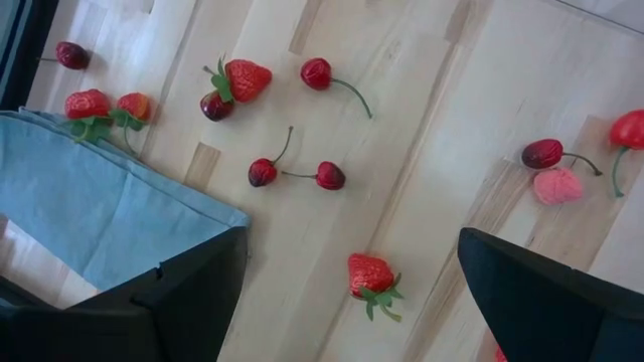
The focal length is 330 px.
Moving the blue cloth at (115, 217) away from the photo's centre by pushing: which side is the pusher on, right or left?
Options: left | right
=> right
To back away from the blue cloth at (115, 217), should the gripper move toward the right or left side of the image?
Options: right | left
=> right
